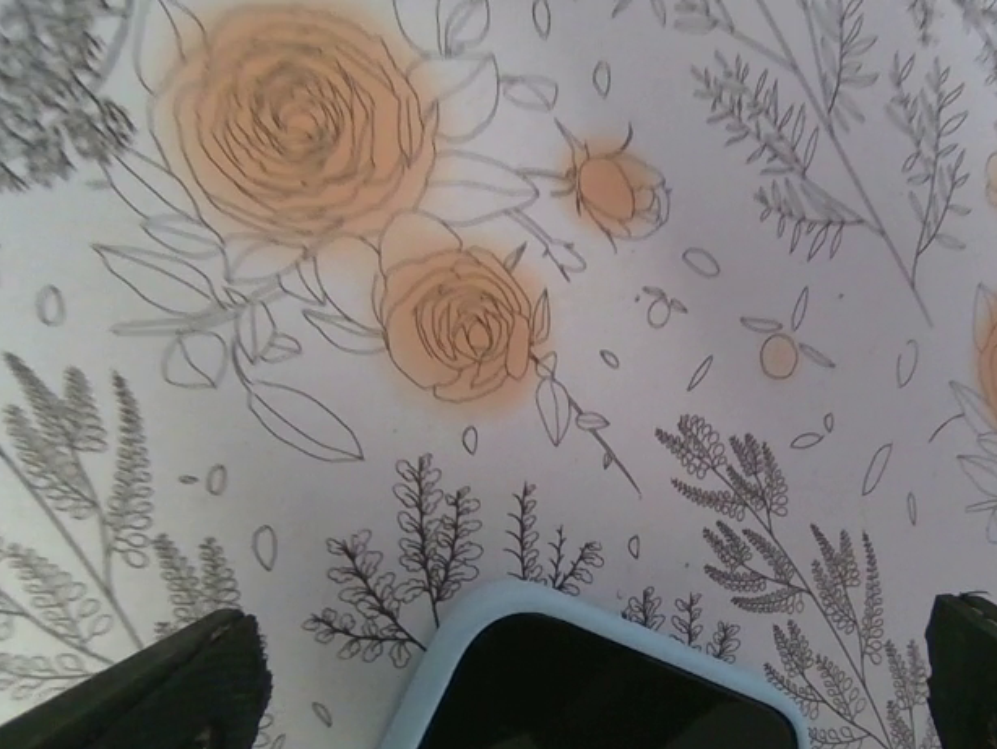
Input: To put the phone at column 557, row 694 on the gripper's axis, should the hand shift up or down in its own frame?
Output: Down.
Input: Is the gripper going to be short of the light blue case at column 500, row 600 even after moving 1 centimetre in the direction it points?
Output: Yes.
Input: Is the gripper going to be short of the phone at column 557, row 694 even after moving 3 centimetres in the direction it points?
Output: No.
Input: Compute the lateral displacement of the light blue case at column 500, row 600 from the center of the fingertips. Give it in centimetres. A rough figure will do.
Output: Left by 2 centimetres.
